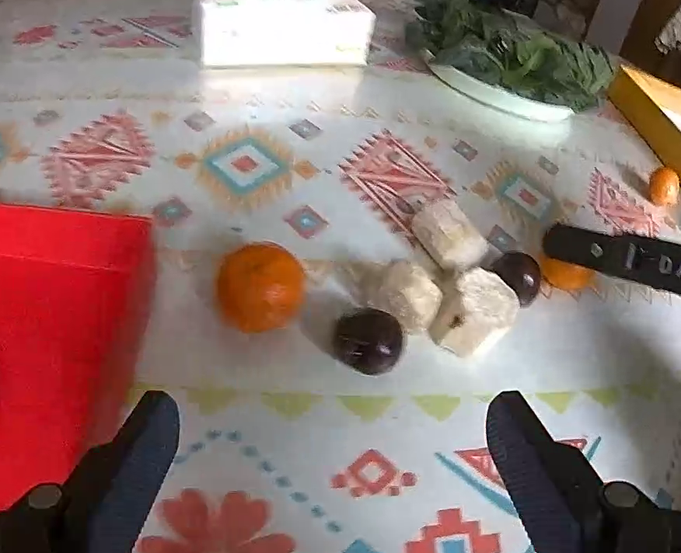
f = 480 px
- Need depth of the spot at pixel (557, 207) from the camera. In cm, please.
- 30.0 centimeters
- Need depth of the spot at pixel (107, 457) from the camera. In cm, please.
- 7.9 centimeters
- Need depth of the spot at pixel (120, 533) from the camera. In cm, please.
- 7.1 centimeters
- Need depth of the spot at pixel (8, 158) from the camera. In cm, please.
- 24.0 centimeters
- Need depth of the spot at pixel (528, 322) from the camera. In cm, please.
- 22.8 centimeters
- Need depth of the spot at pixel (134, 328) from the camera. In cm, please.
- 17.2 centimeters
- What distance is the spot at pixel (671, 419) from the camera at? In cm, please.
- 20.2 centimeters
